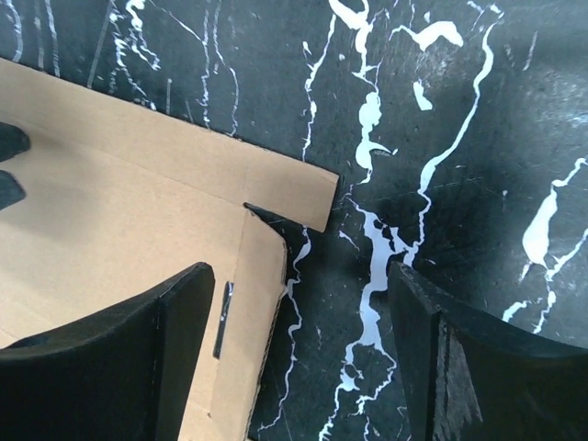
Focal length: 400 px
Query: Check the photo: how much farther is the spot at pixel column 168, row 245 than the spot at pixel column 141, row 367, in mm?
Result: 119 mm.
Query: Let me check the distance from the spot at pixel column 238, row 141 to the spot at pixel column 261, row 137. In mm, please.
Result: 11 mm.
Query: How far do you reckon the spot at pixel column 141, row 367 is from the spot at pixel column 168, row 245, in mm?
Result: 125 mm.
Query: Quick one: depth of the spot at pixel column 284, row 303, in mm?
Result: 191 mm.
